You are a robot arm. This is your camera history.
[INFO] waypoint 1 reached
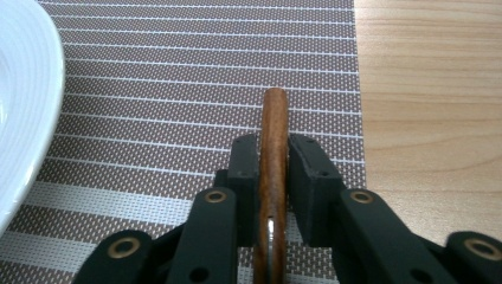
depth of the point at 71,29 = 16.8 centimeters
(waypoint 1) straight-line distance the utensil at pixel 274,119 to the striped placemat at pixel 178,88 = 6.6 centimeters
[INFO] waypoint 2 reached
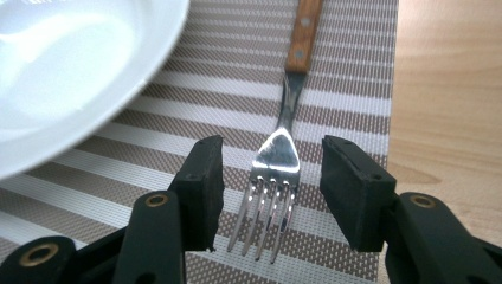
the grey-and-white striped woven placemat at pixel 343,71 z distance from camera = 15.2 centimeters
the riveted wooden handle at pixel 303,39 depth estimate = 15.6 centimeters
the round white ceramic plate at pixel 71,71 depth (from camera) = 18.3 centimeters
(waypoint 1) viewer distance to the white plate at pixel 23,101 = 10.3 centimeters
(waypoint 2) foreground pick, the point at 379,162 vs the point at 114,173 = The point at 379,162
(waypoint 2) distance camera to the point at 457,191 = 11.4 centimeters
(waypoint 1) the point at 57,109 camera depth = 9.4 centimeters
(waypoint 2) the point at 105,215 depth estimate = 13.4 centimeters
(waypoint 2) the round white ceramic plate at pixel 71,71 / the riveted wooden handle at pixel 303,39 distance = 16.3 centimeters
